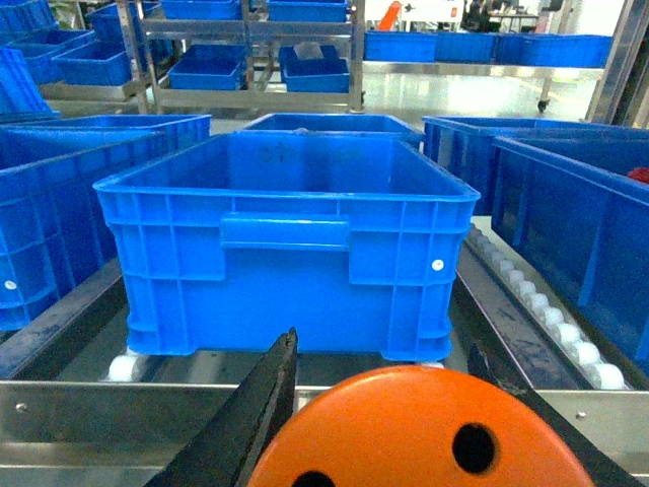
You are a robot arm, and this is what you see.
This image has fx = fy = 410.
Order the spot at pixel (437, 130) and the crate at pixel (289, 237) by distance to the camera: which is closest?
=> It looks like the crate at pixel (289, 237) is nearer.
Which is nearer to the camera, would you say: the spot at pixel (597, 284) or the spot at pixel (327, 260)?
=> The spot at pixel (327, 260), by the look of it.
is the spot at pixel (334, 201) closer than 14 cm to the camera
Return a boolean.
=> false
Work out how far the spot at pixel (597, 284) is from the crate at pixel (289, 237). Answer in centimeters.
=> Around 36.7 cm.
How far is the spot at pixel (84, 278) from where the picture was taken? Answer in centimeters.
=> The camera is 49.9 cm from the spot at pixel (84, 278).
